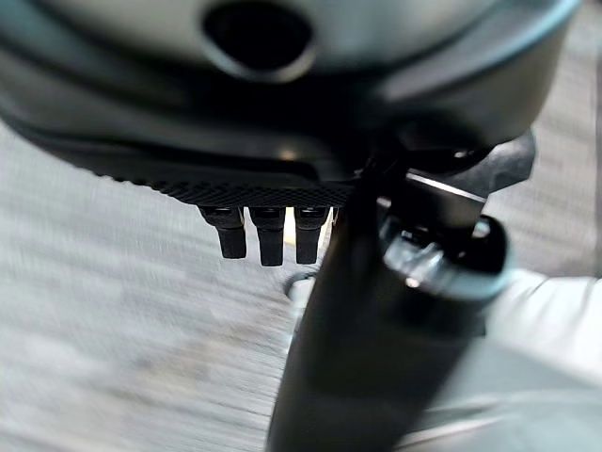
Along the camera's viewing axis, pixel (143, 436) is 58.0 centimeters out.
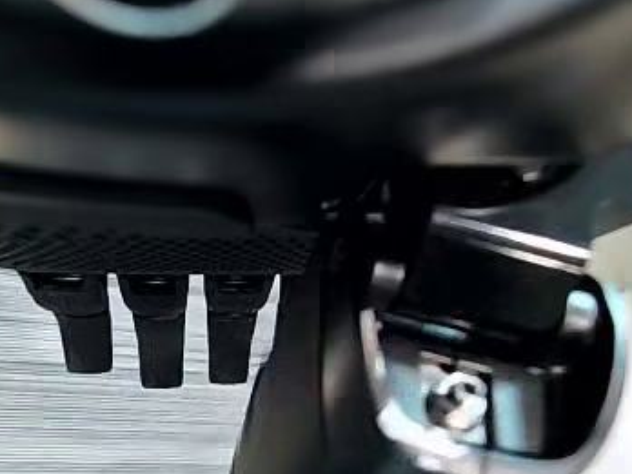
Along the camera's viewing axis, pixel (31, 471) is 52.5 centimeters out.
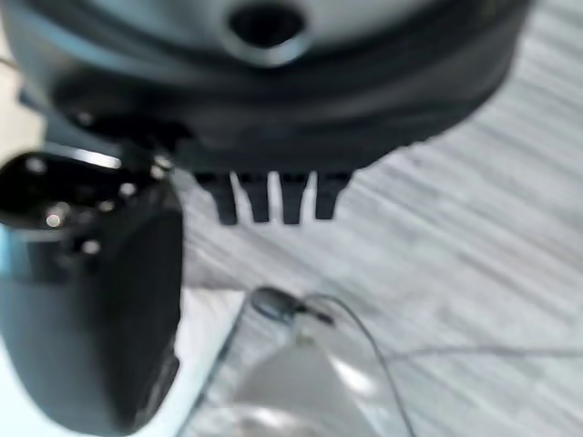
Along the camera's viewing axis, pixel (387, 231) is 62.8 centimeters out.
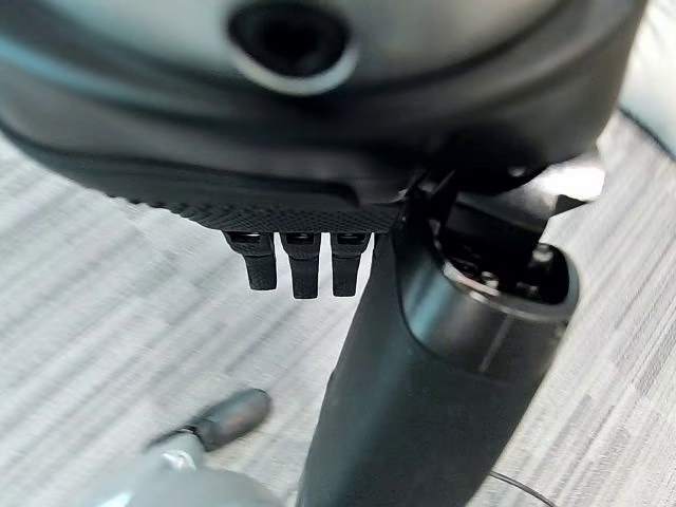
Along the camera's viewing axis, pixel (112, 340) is 54.5 centimeters out.
